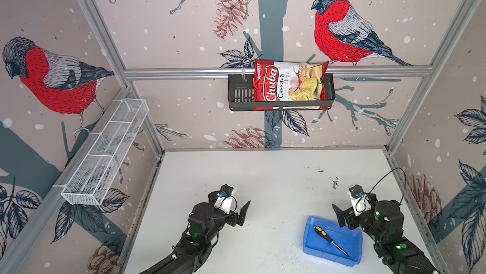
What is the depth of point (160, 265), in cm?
53.0
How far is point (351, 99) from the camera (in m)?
1.069
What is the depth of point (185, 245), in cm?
64.7
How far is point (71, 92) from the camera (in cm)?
72.5
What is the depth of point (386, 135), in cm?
122.5
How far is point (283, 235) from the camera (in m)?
0.946
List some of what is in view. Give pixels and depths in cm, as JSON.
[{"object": "black yellow screwdriver", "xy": [321, 231], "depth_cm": 91.9}, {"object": "white wire mesh shelf", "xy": [101, 163], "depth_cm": 76.3}]
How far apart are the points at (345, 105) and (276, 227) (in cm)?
62.8
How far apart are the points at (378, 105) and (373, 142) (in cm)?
22.0
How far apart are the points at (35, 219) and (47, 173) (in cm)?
15.2
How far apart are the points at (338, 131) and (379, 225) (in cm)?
66.5
